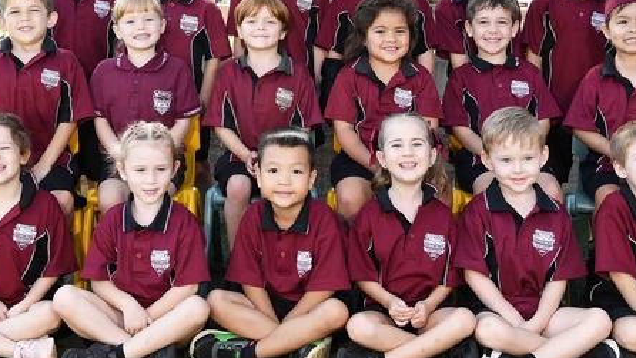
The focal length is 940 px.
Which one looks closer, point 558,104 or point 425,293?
point 425,293

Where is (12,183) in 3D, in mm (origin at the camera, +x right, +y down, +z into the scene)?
(-1150, 16, 3557)

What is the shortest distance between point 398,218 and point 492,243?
0.35m

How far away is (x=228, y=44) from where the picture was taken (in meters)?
4.47

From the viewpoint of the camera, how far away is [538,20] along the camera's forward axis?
4.50m

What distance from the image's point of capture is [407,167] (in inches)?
134

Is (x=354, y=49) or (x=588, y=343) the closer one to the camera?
(x=588, y=343)

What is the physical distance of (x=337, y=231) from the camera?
3.40 metres

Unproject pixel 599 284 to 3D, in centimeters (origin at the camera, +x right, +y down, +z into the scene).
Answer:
(104, 39, 349)

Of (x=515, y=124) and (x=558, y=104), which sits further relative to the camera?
(x=558, y=104)

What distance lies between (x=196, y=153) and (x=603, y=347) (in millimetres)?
2108

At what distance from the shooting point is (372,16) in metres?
3.98

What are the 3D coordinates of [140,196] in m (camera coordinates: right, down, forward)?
(-0.64, 0.06, 3.42)

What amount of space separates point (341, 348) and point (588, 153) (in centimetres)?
152

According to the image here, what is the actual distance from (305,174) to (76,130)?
120 cm

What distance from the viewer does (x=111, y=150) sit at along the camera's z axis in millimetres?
3855

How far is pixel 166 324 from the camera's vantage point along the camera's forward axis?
10.6ft

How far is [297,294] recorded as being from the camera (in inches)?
137

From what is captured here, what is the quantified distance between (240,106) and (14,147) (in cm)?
95

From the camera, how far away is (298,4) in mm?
4520

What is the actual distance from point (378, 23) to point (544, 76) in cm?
102
